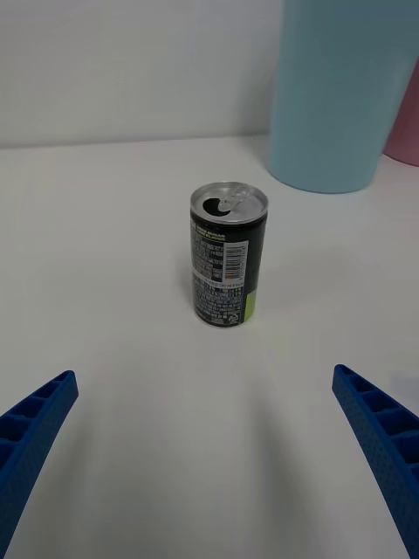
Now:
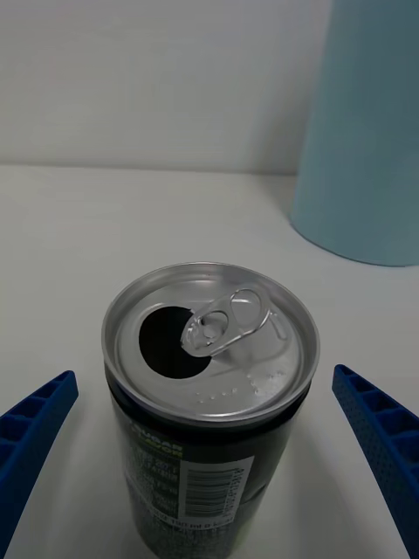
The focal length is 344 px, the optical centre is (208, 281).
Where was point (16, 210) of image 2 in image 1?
[69, 179]
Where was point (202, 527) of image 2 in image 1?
[231, 286]
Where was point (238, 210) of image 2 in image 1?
[228, 164]
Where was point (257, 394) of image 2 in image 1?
[247, 217]
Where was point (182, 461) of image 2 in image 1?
[224, 243]
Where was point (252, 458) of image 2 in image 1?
[247, 241]
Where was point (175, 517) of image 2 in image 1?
[221, 281]
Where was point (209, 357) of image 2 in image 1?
[229, 211]
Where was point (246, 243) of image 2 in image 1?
hidden
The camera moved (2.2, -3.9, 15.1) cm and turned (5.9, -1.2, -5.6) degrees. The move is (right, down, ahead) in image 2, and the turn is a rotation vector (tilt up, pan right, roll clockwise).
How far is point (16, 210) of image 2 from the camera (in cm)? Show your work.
In image 1: (69, 179)
Lens distortion: small
Without the rotation = (69, 179) rotated by (-5.9, 1.2, 5.6) degrees = (89, 205)
Disparity in x = 89 - 16 = 73 px
Pixels from centre = 89 - 208 = -119 px
Depth = (focal length * move right - pixels from centre * move ahead) / disparity = (344 * 2.2 - (-119) * 15.1) / 73 = (756.8 - (-1796.9)) / 73 = 2553.7 / 73 = 35.0 cm
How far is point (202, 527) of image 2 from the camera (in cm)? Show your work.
In image 1: (231, 286)
Lens distortion: small
Without the rotation = (231, 286) rotated by (-5.9, 1.2, 5.6) degrees = (236, 324)
Disparity in y = 324 - 527 = -203 px
Pixels from centre = 324 - 281 = 43 px
Depth = (focal length * move down - pixels from centre * move ahead) / disparity = (344 * (-3.9) - 43 * 15.1) / (-203) = (-1341.6 - 649.3) / (-203) = -1990.9 / (-203) = 9.8 cm
